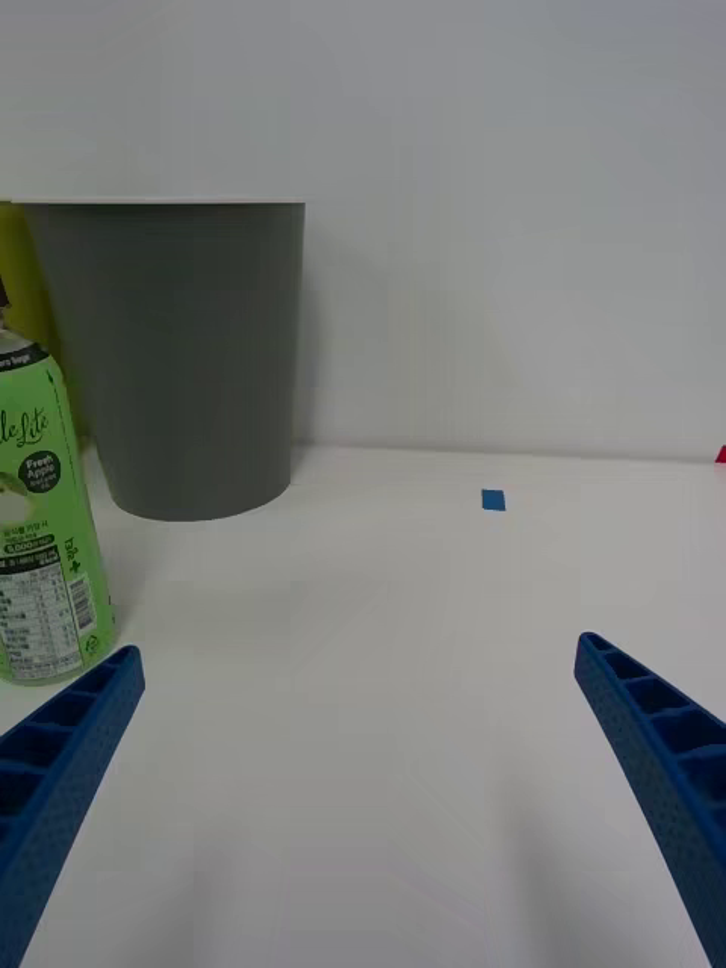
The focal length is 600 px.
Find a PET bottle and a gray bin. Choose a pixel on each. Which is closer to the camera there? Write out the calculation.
PET bottle: pixel (43, 530), depth: about 27.1 cm
Gray bin: pixel (174, 357), depth: about 40.0 cm
Depths: 27.1 < 40.0
Answer: PET bottle
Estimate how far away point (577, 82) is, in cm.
45.2
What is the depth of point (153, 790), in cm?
25.1
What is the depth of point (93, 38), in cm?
47.0
